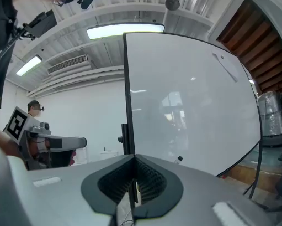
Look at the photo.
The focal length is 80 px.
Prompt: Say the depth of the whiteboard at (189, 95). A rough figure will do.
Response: 35cm

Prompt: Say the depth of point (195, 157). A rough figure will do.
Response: 29cm

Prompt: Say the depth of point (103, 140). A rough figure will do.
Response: 195cm

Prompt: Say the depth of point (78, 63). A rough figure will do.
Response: 150cm

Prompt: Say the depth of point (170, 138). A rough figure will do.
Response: 30cm

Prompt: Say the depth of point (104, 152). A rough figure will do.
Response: 156cm

